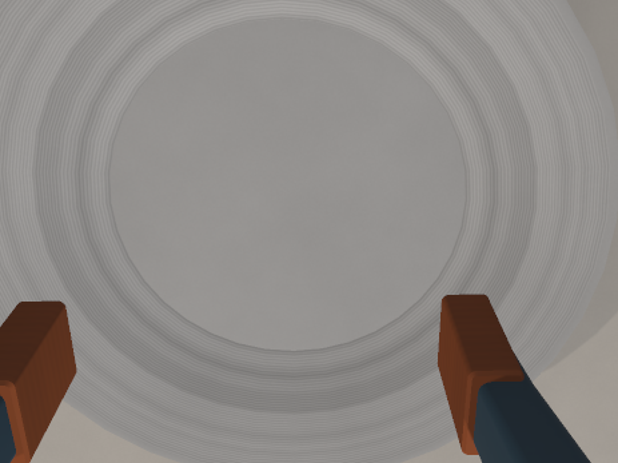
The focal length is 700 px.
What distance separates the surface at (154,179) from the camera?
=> Approximately 0.237 m.
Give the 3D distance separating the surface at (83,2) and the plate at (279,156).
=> Approximately 0.075 m.
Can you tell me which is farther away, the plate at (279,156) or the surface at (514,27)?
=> The plate at (279,156).
